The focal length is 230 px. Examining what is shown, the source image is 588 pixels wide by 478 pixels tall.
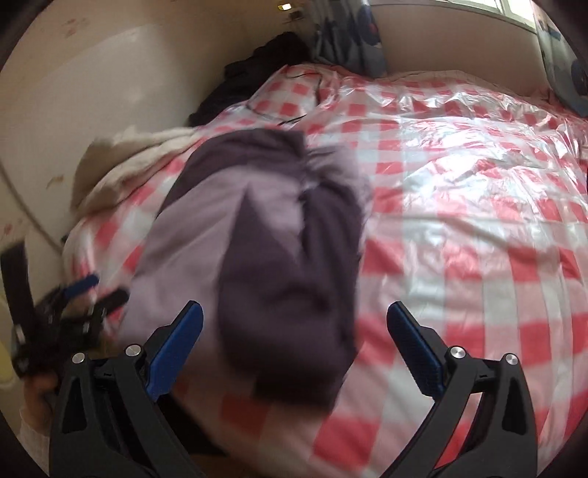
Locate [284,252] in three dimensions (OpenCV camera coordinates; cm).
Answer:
(-0.6, 0.8, 15.3)

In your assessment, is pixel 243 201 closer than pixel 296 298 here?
No

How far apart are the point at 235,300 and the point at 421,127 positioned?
601mm

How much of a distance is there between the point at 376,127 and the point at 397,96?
9.51 inches

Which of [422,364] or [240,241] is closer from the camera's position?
[422,364]

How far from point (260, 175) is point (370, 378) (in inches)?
8.46

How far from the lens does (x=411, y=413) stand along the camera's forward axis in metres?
0.132

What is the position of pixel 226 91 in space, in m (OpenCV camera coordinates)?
(-0.257, -0.577, 0.708)

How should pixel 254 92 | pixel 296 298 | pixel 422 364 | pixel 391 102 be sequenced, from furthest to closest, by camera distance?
1. pixel 254 92
2. pixel 391 102
3. pixel 296 298
4. pixel 422 364

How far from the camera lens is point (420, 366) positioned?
0.226 feet

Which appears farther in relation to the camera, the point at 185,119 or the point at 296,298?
the point at 185,119

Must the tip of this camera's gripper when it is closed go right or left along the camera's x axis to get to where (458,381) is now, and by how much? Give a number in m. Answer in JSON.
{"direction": "right", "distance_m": 0.051}

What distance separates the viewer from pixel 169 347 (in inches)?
2.82

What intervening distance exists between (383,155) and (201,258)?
0.414m

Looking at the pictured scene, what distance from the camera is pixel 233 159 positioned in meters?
0.223

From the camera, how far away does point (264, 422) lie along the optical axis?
0.160 m

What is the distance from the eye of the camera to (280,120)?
0.670 metres

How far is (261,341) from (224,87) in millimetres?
918

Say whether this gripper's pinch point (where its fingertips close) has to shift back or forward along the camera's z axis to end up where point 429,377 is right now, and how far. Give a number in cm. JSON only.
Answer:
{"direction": "back", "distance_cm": 6.9}

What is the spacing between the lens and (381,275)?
9.55 inches

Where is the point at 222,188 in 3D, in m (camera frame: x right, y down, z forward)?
(-0.066, -0.050, 0.202)

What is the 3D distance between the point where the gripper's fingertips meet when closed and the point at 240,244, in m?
0.061

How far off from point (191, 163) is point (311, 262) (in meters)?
0.208

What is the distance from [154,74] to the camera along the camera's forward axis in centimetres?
59.8

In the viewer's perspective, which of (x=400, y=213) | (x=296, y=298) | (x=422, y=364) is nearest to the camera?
(x=422, y=364)

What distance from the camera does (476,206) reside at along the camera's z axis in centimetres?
26.4

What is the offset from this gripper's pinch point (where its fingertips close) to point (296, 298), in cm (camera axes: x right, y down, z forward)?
(0.1, -0.2, 0.4)
